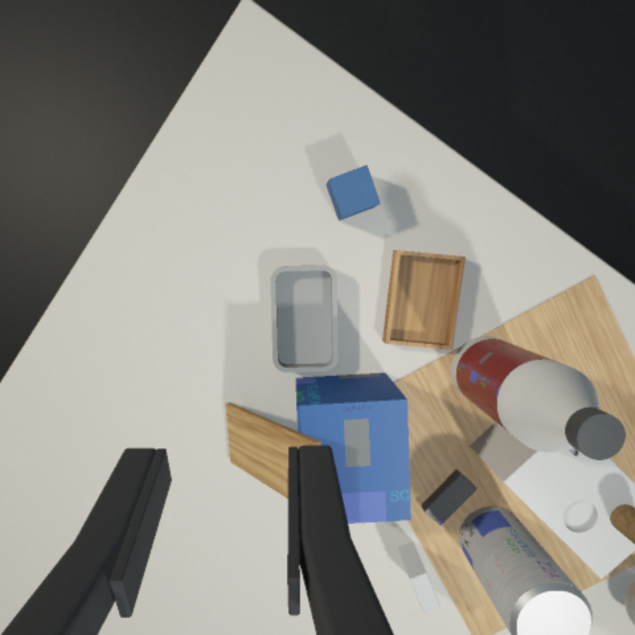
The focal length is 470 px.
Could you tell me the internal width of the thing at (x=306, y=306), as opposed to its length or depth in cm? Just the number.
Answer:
5.3
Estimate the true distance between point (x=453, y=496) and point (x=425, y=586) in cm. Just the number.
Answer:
8.7
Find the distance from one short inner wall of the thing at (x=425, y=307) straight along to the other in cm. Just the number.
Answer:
8.1
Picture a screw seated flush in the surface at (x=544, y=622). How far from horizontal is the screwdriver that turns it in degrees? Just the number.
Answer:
90
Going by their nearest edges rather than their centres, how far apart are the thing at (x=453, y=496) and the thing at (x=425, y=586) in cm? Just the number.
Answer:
3.4
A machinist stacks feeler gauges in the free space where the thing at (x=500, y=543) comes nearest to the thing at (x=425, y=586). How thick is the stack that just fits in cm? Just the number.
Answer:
4.3
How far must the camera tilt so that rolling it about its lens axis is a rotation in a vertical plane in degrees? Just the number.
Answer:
82
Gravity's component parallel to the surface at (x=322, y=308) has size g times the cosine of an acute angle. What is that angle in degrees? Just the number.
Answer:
90
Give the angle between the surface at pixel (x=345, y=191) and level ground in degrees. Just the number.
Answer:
0
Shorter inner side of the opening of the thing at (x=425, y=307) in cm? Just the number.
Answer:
5.7
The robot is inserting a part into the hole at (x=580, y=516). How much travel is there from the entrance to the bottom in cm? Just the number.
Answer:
0.5
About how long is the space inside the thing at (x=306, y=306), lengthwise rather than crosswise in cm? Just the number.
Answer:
9.1
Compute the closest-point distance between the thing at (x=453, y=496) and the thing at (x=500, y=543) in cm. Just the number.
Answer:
1.8
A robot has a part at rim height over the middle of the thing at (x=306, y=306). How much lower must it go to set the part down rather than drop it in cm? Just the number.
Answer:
1.5
